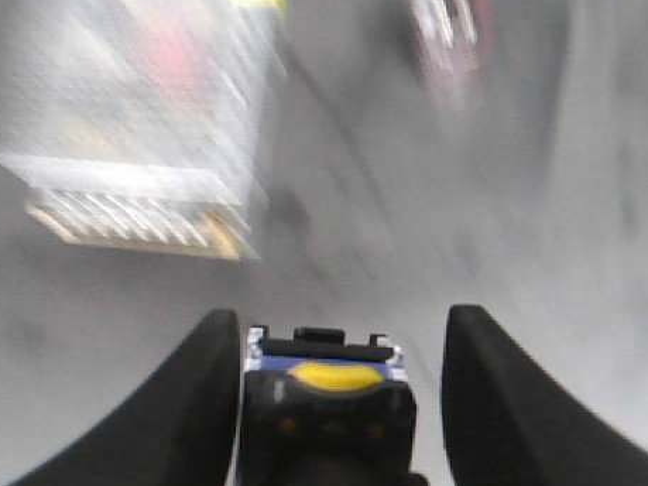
The scene depth at the spot at (424, 95) is 34.1 cm.
From the lens, the spot at (638, 76) is about 33.0 cm away.
Relative to the camera, the spot at (429, 108) sits at a depth of 33.9 cm.
The camera is separated from the spot at (448, 290) by 31.9 cm.
The range from the camera to the spot at (316, 269) is 32.8 cm.
Measured point to point, the spot at (448, 290) and the spot at (638, 76) are 14.0 cm apart.
The depth of the spot at (321, 12) is 36.0 cm.
